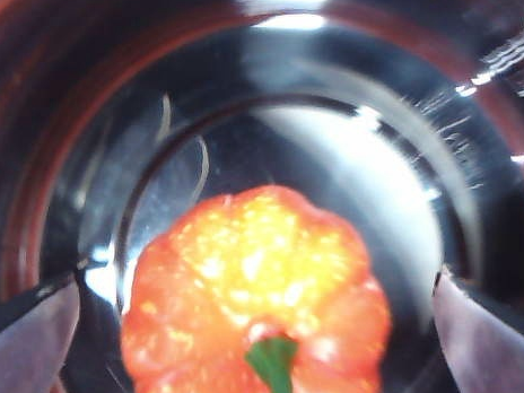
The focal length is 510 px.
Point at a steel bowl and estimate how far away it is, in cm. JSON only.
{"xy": [361, 52], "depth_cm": 19.1}
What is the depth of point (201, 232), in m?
0.138
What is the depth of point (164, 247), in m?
0.140
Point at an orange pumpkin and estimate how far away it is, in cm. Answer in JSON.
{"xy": [255, 302], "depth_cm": 13.3}
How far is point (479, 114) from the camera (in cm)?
18.5
